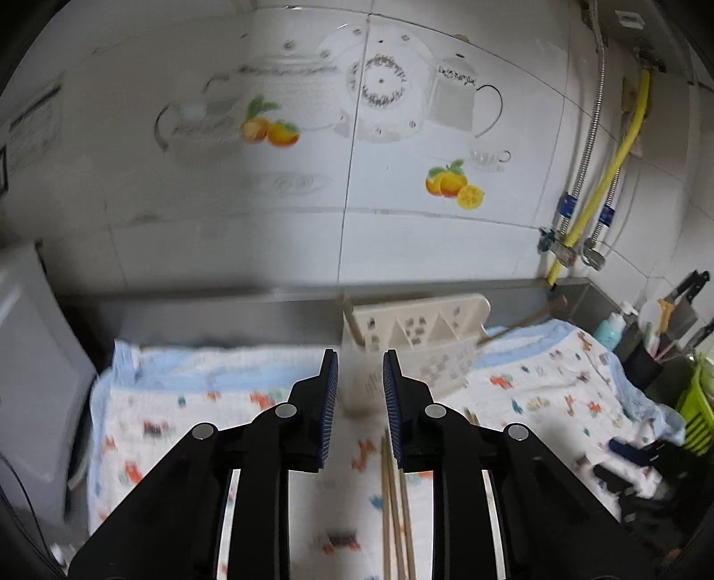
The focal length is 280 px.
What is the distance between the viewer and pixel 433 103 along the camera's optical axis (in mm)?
264

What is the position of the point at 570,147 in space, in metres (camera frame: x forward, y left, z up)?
(0.323, -0.365, 0.247)

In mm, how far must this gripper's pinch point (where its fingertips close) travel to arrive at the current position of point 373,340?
203

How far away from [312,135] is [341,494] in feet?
1.319

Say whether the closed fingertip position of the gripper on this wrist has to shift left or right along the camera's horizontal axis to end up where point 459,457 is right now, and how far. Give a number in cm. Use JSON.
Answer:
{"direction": "right", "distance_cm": 2.4}

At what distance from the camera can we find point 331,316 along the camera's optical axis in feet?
1.258

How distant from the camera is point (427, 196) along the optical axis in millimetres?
339

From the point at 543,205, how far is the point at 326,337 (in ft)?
1.407

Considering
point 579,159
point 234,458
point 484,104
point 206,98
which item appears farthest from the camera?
point 579,159

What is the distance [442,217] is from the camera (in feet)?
1.189

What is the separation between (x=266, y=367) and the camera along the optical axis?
0.369 m

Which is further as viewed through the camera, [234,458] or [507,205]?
[507,205]

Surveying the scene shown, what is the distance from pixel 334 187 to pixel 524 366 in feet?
1.474

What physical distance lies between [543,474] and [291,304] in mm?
339

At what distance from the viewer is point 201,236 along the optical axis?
29.9 centimetres

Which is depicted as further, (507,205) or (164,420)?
(507,205)

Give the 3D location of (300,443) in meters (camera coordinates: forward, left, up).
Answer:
(0.064, 0.016, -0.041)

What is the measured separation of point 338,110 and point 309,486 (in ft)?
1.376

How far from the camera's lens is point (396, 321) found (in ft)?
1.070

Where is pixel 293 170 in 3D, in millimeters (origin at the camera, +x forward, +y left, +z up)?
(283, 75, 134)

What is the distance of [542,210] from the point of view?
0.392 m

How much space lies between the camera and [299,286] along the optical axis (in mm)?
376

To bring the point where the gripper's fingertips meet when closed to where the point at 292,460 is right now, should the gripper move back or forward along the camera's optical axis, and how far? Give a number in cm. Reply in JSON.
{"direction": "back", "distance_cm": 7.0}

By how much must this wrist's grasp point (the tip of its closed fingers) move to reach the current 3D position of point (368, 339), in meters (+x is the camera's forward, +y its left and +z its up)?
(0.196, -0.010, -0.026)

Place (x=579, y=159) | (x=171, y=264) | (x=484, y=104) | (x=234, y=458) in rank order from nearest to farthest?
(x=234, y=458)
(x=484, y=104)
(x=171, y=264)
(x=579, y=159)

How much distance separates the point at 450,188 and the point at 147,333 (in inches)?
19.35

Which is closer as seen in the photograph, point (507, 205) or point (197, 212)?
point (197, 212)
